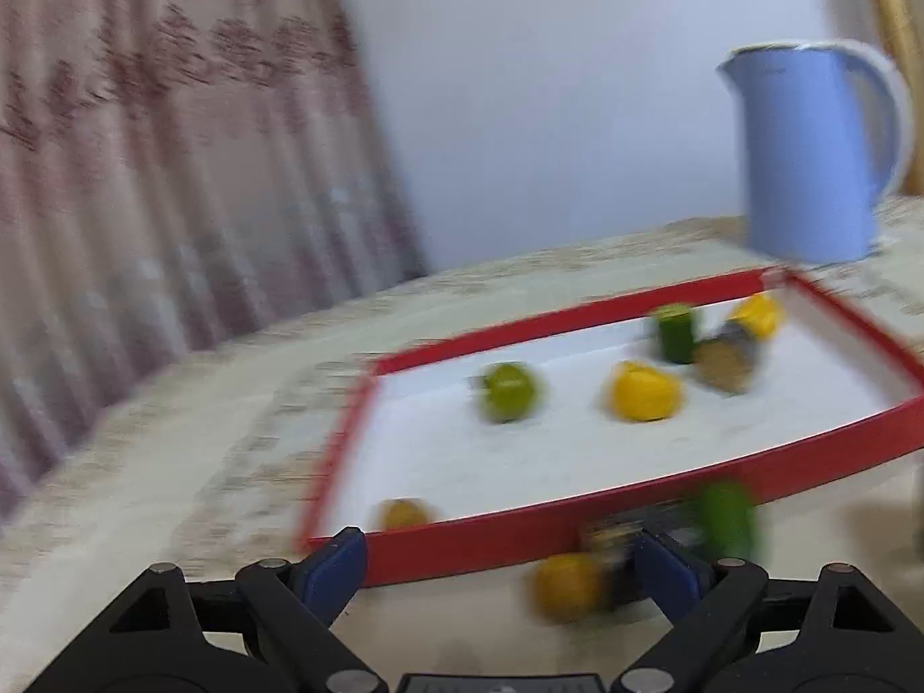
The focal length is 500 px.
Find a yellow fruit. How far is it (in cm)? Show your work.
Position in the image: (645, 393)
Endpoints: (611, 386), (680, 401)
Size in the image = √((680 - 611)² + (401 - 386)²) = 71 px
Actual size ≈ 3.9 cm
Distance = focal length · actual size / size in the image = 500 · 3.9 / 71 = 27.5 cm
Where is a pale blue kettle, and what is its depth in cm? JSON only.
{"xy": [816, 181], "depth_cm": 38.2}
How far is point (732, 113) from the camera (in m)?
0.948
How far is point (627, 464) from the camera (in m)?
0.243
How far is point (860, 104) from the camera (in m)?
0.343
